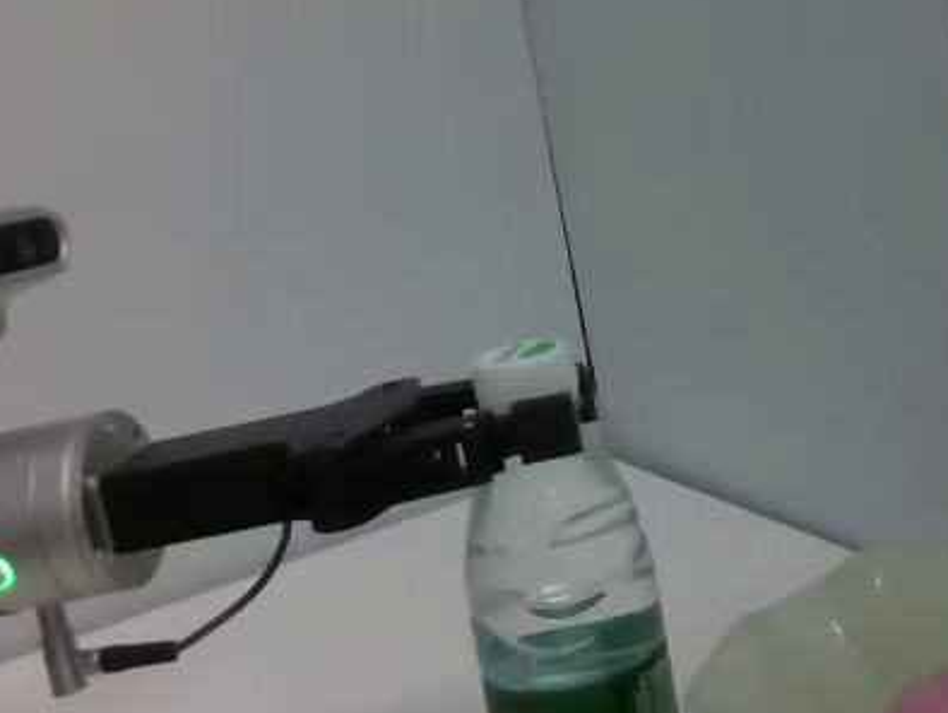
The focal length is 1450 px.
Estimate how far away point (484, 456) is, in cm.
44.4
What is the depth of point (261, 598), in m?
0.81
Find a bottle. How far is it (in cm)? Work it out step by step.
Location: (564, 634)
Edges: (466, 566), (645, 539)
Size in the image = √((645 − 466)² + (566 − 539)²) = 181 px
Physical size ≈ 5.7 cm
Distance = focal length × physical size / size in the image = 1450 × 5.7 / 181 = 45.7 cm
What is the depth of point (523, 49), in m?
0.93
